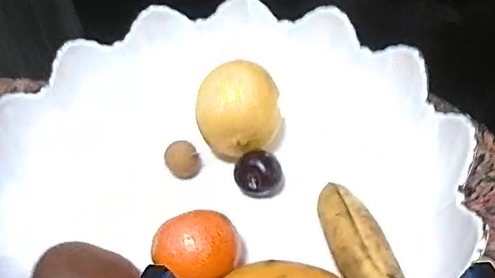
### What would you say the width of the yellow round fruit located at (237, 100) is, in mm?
51 mm.

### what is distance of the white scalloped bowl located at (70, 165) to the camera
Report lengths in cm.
28.3 cm.

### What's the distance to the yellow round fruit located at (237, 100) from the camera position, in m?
0.277 m.

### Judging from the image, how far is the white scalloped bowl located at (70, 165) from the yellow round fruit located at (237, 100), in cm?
11.8 cm.

